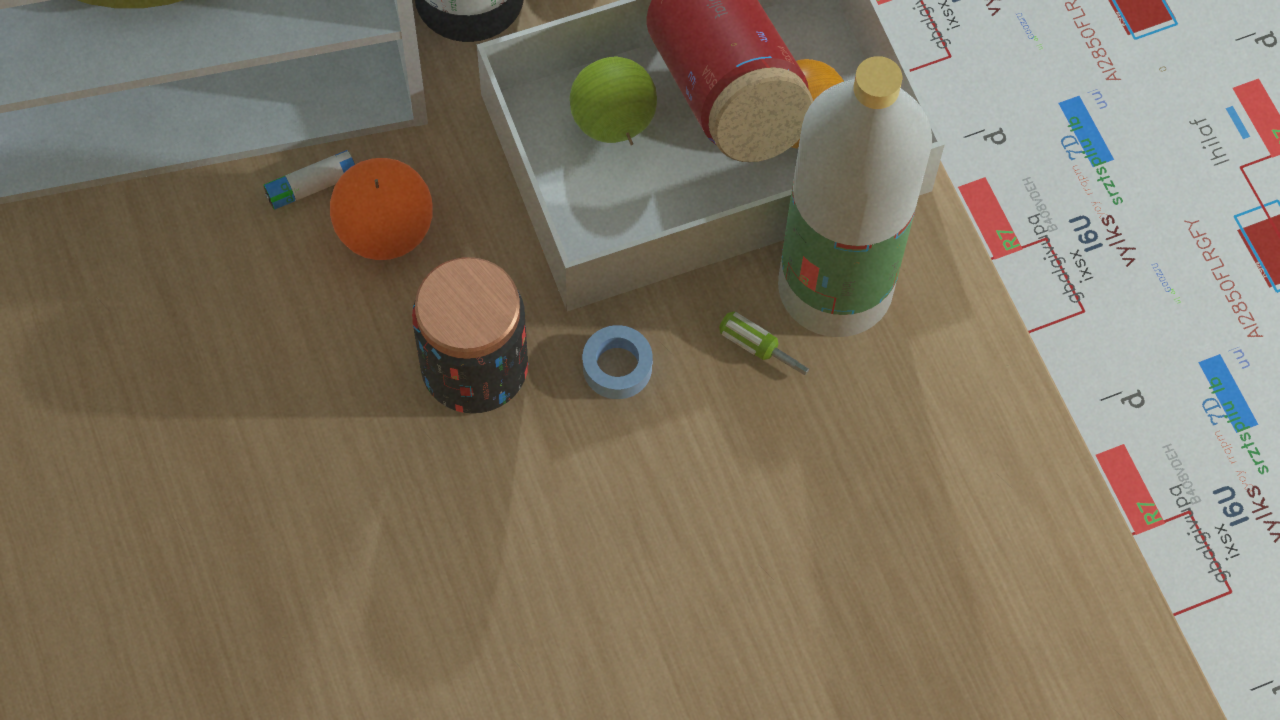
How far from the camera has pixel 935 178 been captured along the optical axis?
1.856m

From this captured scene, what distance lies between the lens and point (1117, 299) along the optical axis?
252.2 centimetres

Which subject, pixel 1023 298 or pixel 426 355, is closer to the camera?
pixel 426 355

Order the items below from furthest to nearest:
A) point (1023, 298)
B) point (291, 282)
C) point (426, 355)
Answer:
point (1023, 298) → point (291, 282) → point (426, 355)

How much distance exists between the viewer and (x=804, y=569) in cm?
175.0

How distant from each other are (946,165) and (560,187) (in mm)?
816

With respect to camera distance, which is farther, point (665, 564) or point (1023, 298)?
point (1023, 298)

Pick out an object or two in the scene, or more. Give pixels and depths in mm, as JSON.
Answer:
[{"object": "bottle", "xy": [853, 201], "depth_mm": 1624}]

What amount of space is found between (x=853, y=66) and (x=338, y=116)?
407mm

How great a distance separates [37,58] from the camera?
1.749 meters

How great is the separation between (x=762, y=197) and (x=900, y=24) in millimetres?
842

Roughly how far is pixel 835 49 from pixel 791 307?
0.770 feet

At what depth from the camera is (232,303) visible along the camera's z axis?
5.997 ft

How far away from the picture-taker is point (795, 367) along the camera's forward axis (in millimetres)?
1801

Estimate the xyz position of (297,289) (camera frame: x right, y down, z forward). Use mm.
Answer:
(-259, -53, 1833)

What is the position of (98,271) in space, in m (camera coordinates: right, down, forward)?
(-0.411, -0.067, 1.837)

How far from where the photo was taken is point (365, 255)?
1.811 meters

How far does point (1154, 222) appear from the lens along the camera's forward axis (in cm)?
255.8
